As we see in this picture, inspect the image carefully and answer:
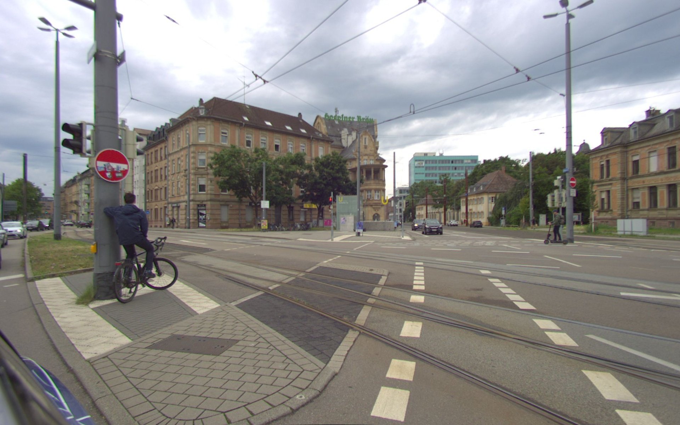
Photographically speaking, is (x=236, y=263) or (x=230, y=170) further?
(x=230, y=170)

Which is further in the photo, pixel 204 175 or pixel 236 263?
pixel 204 175

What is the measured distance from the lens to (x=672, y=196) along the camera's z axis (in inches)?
1570

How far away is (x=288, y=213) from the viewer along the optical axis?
50550 mm

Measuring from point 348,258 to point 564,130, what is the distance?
1696 cm

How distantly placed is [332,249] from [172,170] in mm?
46710

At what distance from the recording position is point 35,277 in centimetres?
844

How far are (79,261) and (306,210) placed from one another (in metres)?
49.8

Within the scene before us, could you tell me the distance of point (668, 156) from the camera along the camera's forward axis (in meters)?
39.9

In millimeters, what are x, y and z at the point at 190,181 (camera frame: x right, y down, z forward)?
(-20499, -4138, 50012)

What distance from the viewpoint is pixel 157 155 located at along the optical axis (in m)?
61.7

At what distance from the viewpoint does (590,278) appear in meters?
8.66

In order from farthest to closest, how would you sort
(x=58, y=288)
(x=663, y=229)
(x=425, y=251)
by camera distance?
1. (x=663, y=229)
2. (x=425, y=251)
3. (x=58, y=288)

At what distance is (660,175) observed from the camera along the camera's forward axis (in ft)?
134

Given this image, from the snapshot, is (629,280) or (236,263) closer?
(629,280)

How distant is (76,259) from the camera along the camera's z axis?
11.8 m

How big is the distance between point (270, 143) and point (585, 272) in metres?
51.6

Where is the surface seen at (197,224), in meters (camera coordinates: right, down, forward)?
(-19.26, 1.78, 49.49)

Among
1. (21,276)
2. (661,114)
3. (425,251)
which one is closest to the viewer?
(21,276)

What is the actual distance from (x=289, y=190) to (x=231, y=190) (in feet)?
50.6

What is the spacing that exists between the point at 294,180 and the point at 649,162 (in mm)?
44815

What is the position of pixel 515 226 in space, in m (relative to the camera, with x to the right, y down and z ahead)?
(32.36, 2.54, 63.15)

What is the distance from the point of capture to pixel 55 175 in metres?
23.8
